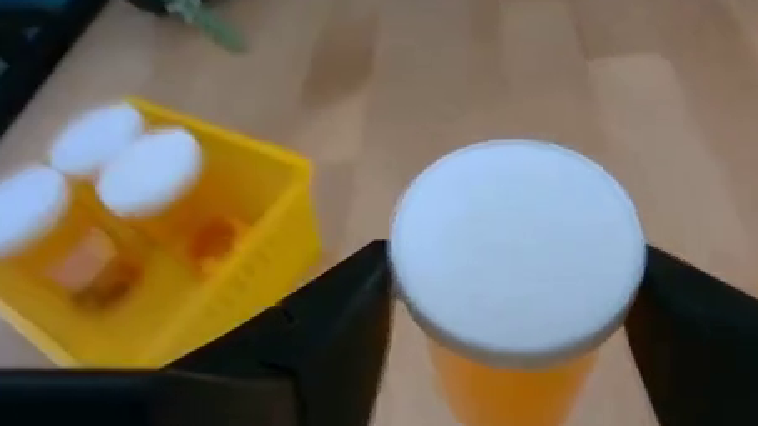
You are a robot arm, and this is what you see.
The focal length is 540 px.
gripper opening for the white cap at <518, 246>: 1.7 inches.
Euclidean the yellow basket at <221, 301>–the white cap at <518, 246>: 6.3 inches.
